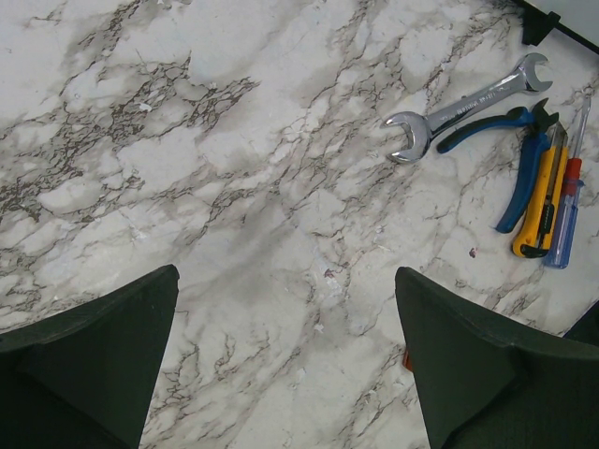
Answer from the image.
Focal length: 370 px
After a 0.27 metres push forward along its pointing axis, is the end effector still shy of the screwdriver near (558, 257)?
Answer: no
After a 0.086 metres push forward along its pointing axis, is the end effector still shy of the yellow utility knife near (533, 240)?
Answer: yes
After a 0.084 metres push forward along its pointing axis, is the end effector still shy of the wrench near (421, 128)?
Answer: yes
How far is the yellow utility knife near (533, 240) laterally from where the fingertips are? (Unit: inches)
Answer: right: 9.3 inches
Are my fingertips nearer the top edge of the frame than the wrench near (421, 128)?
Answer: no
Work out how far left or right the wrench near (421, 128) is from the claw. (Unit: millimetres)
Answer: right: 118 millimetres
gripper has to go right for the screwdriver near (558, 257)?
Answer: yes
